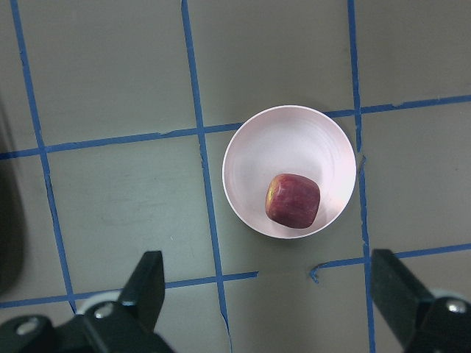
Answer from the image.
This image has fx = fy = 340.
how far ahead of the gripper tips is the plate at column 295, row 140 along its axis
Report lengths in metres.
Still 0.368 m.
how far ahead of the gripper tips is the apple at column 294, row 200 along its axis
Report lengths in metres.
Still 0.290 m.
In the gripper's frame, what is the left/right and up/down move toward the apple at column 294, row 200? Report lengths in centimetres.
You'd move 5.1 cm to the right and 5.5 cm down.
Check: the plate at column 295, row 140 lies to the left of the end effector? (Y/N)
N.
